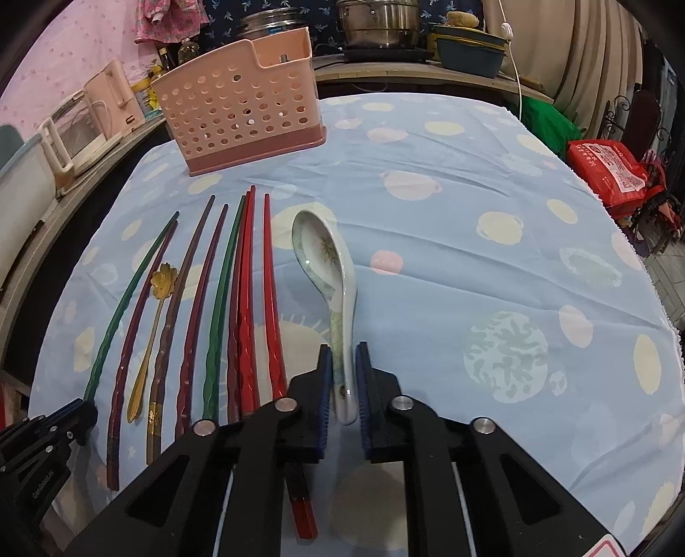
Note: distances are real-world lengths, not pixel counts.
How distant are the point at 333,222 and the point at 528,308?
0.14 meters

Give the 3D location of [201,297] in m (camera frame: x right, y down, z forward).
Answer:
(-0.095, 0.006, 0.159)

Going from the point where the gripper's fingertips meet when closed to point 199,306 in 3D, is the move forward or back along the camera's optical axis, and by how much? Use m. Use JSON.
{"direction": "forward", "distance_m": 0.026}

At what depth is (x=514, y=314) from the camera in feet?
0.42

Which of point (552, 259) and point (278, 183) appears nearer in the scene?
point (552, 259)

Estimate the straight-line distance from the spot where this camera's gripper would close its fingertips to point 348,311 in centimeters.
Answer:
2.5

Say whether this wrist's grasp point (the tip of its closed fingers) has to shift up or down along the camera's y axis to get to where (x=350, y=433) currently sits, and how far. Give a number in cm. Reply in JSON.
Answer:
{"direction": "down", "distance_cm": 2.8}

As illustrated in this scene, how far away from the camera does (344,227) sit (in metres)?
0.18

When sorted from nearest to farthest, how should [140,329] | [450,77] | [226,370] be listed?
[226,370], [140,329], [450,77]

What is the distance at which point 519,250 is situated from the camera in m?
0.15

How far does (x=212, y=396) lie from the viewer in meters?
0.12

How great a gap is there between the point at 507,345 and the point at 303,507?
0.13 metres

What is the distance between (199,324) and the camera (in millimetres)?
149

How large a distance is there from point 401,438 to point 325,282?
100mm

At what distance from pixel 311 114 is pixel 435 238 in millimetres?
198

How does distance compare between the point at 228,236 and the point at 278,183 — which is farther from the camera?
the point at 278,183

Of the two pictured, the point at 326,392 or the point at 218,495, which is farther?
the point at 326,392

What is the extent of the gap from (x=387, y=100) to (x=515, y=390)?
449mm

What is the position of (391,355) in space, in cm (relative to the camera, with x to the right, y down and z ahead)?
(2.3, 3.3, 12.5)

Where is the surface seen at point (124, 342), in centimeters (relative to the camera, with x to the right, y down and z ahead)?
(-16.5, 4.0, 14.6)

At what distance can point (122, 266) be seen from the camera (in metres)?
0.20

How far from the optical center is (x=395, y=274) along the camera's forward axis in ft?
0.50

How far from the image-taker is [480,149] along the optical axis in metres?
0.23

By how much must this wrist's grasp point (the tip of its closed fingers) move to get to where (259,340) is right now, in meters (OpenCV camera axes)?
(-0.048, -0.008, 0.009)

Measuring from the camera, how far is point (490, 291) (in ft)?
0.45

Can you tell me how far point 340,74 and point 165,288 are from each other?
0.61 metres

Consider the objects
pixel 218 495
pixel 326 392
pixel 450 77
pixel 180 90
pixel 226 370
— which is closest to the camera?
pixel 218 495
